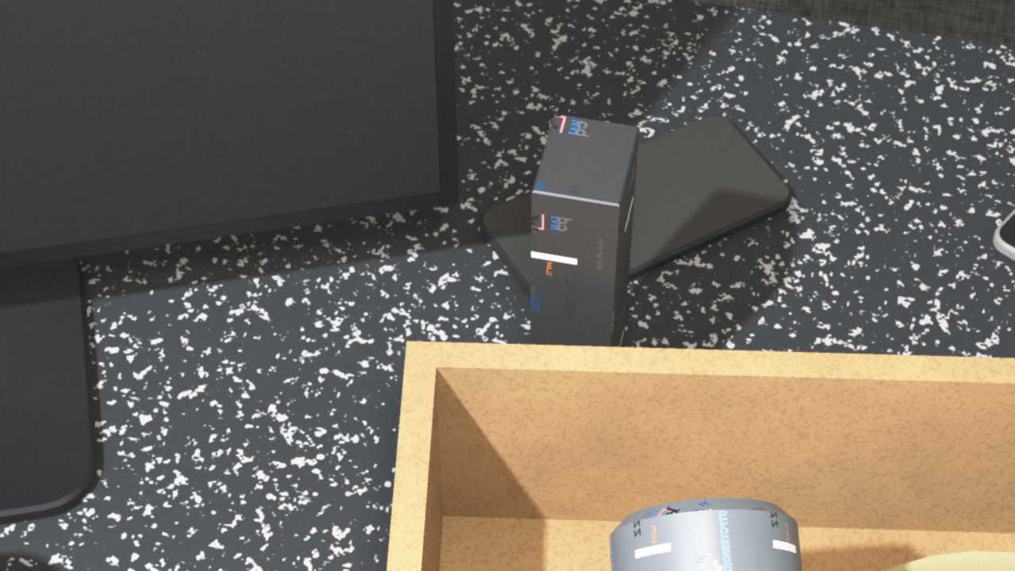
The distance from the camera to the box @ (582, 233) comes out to 85.1 cm.
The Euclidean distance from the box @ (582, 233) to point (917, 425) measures 17.5 cm.
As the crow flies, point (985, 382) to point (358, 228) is 36.5 cm.
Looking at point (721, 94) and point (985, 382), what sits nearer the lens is point (985, 382).
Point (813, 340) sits 102.9 cm from the camera.
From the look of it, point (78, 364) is 100.7 cm from the camera.
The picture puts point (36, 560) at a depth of 94.5 cm.
